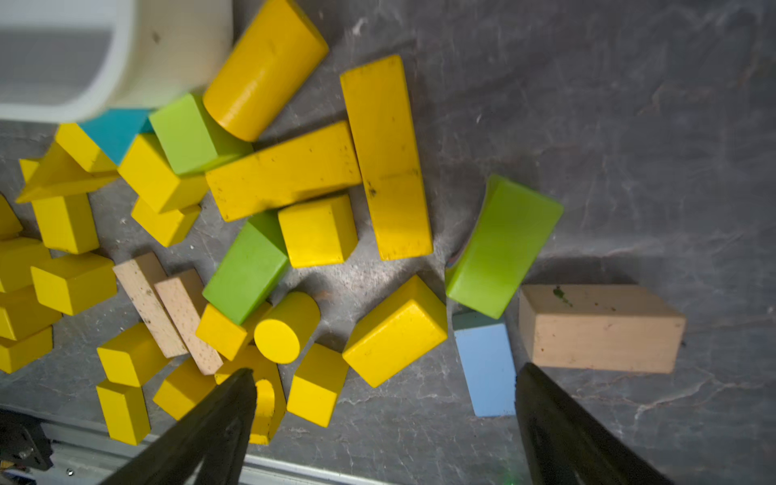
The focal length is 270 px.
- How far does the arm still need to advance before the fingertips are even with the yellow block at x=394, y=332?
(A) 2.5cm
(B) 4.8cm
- B
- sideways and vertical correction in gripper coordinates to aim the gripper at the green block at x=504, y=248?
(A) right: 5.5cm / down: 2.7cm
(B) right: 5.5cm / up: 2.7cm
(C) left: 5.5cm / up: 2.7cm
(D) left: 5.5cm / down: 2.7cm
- B
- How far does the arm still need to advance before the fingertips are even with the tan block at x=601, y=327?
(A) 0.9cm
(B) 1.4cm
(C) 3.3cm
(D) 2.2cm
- C
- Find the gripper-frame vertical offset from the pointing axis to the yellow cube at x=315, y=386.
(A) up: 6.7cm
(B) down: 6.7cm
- B
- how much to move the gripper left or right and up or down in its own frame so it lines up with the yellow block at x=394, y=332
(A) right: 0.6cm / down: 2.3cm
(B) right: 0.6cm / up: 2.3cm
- A
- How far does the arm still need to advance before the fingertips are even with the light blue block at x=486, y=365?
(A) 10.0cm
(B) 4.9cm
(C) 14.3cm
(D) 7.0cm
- B
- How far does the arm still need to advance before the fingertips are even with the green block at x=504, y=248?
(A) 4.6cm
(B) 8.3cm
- A
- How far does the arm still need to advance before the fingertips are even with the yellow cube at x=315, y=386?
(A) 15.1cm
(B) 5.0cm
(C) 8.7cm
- B
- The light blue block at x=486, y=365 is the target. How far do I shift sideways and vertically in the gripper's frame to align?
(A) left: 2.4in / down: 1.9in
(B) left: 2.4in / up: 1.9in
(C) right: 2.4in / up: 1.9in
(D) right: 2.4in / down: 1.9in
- D
